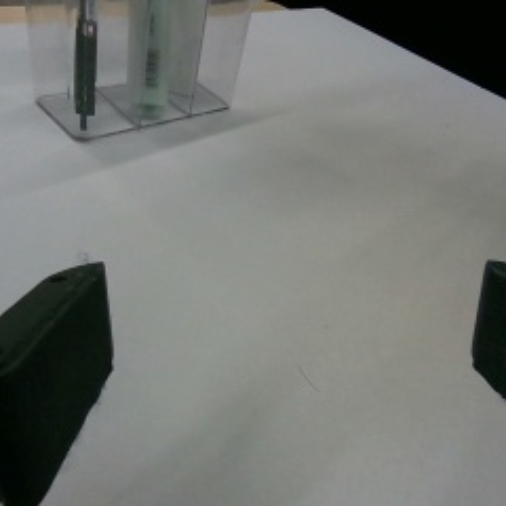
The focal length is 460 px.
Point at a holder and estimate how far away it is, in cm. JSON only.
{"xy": [133, 57], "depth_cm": 25.7}
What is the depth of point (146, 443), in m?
0.152
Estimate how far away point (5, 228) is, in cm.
20.7
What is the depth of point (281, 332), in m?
0.200
